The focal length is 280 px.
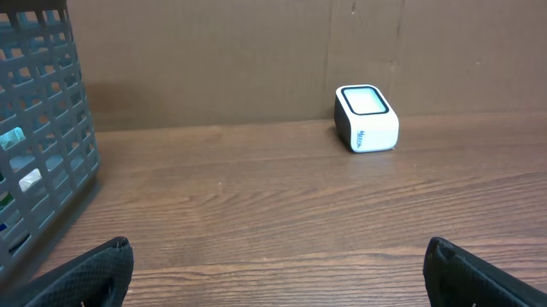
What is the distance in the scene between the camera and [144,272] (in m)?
0.288

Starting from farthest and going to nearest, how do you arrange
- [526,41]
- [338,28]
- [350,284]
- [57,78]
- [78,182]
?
[526,41] > [338,28] > [78,182] > [57,78] > [350,284]

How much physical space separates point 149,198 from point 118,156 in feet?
0.531

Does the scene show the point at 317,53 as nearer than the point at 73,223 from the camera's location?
No

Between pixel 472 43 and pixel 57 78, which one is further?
pixel 472 43

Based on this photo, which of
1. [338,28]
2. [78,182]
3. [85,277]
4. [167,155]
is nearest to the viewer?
[85,277]

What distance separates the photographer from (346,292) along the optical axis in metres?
0.264

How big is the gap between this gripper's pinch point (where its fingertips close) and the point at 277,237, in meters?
0.241

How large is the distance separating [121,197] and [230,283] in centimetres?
22.6

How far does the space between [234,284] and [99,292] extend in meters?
0.217

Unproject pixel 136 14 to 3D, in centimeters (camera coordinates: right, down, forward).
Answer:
(-26.2, -26.5, 52.1)

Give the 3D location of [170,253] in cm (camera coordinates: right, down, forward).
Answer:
(-11.6, 11.1, 30.9)

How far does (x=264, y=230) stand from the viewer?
336 mm

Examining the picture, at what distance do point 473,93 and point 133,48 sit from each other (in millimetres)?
754

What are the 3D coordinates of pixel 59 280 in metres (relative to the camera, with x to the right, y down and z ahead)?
(-0.047, 0.027, 0.060)

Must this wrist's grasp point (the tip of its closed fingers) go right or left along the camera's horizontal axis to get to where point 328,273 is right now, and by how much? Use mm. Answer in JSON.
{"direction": "right", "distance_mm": 56}

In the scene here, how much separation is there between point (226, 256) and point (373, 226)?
0.584 feet

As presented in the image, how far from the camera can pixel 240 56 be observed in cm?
56.6

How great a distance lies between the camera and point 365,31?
0.557m

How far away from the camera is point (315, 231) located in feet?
1.097

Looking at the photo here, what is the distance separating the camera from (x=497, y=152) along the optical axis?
487mm

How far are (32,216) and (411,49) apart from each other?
674mm

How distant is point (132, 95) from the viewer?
0.595m

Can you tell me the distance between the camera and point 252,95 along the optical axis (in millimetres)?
608

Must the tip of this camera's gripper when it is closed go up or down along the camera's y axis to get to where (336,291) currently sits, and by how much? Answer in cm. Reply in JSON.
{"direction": "down", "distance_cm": 9.8}

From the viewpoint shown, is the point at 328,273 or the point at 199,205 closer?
the point at 328,273

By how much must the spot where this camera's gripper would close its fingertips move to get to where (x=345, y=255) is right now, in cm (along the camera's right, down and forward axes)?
(7.9, 7.7, 20.7)
